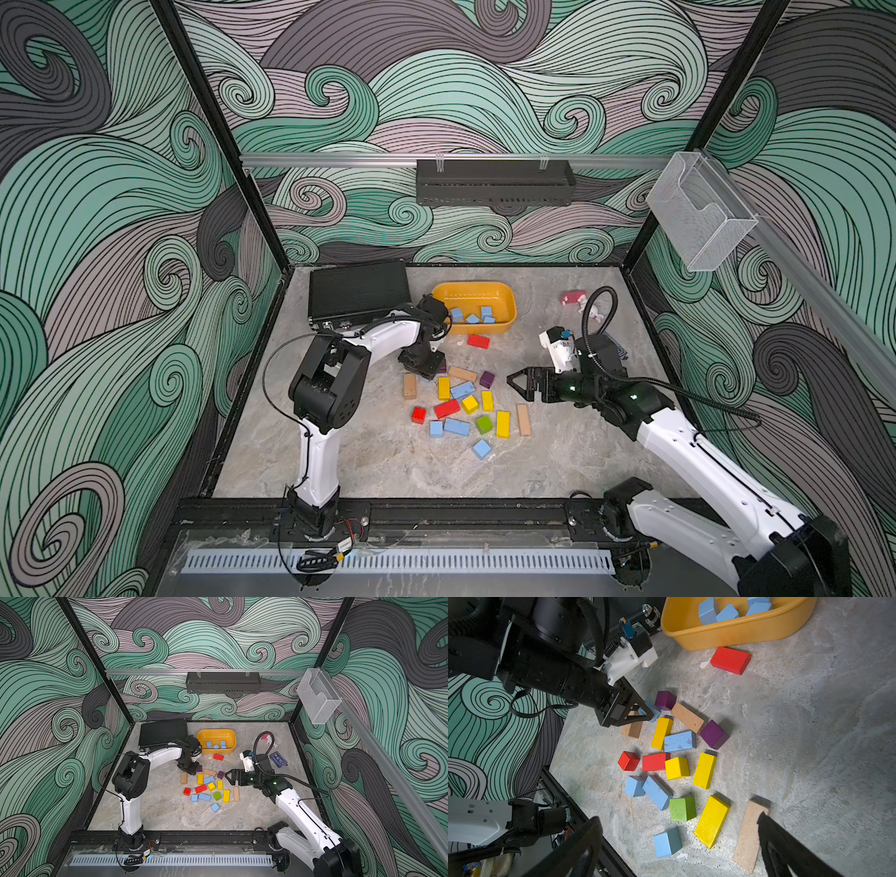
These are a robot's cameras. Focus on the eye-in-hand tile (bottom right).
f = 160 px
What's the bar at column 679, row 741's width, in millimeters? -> 30 mm
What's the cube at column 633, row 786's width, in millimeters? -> 34 mm
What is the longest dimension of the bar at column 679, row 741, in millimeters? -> 61 mm
